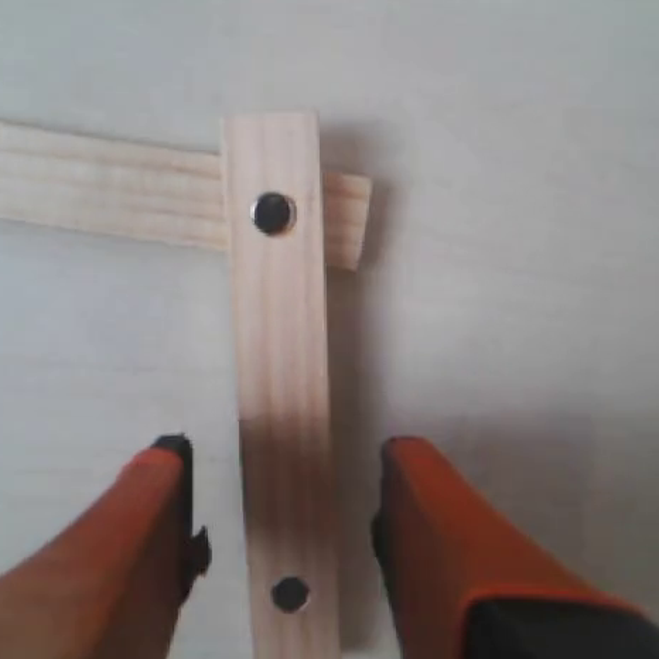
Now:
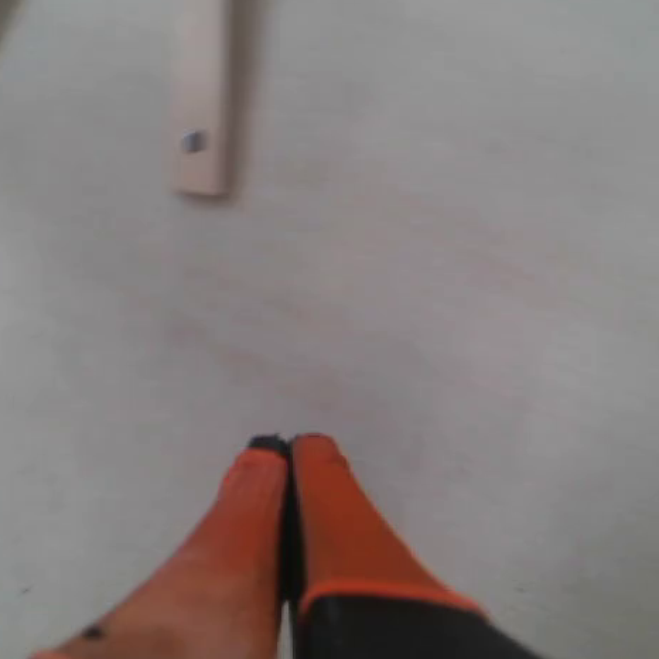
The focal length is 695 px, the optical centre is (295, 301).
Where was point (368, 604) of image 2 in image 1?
on the gripper
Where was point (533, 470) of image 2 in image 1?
out of view
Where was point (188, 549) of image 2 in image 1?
on the gripper
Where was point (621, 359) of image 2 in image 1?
out of view
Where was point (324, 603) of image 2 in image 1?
on the gripper
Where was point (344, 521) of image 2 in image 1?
on the gripper
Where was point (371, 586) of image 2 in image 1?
on the gripper
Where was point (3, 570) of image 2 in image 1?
out of view
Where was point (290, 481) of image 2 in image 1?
on the gripper
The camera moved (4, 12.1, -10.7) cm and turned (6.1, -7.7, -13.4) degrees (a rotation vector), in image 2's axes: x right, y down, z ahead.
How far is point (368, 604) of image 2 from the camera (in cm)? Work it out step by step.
In image 1: it moves with the camera, so can't triangulate
Estimated depth: about 7.0 cm
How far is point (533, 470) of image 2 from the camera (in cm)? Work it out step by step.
In image 1: out of view, so can't triangulate
Estimated depth: about 22.8 cm
